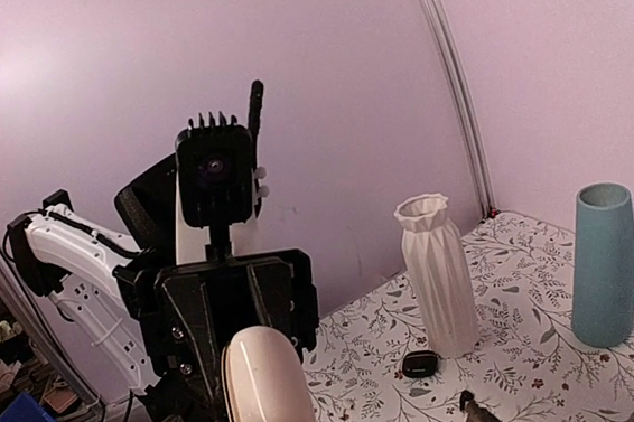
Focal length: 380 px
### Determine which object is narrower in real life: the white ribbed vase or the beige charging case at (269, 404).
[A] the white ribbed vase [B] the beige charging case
[B]

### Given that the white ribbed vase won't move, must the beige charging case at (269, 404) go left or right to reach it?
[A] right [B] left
[A]

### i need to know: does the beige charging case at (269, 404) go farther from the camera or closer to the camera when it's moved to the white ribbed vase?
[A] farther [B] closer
[A]

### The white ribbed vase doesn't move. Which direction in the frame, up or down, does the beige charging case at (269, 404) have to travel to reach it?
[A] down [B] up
[B]

